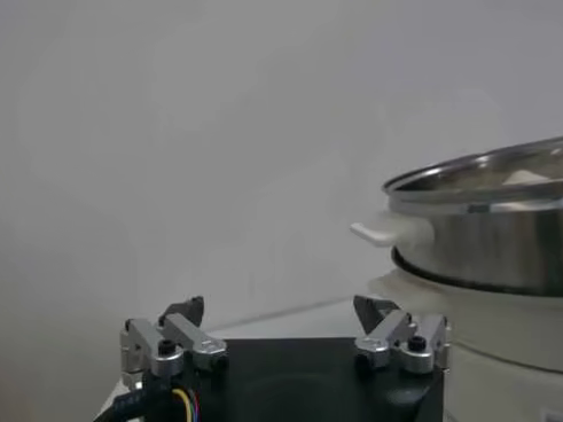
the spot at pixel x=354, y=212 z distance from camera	0.67m
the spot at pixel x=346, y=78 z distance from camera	0.63m
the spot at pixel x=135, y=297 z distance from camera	0.66m
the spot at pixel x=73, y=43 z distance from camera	0.59m
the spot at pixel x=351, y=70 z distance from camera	0.63m
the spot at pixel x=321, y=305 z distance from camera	0.68m
